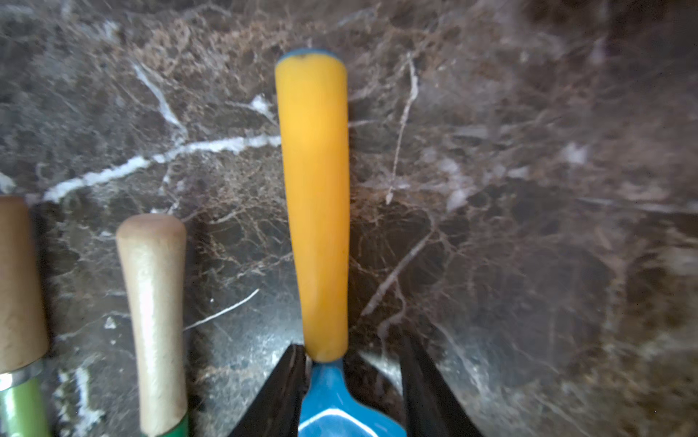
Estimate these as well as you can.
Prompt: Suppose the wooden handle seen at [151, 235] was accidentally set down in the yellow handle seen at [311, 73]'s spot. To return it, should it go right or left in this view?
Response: left

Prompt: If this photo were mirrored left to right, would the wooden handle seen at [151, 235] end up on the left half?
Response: no

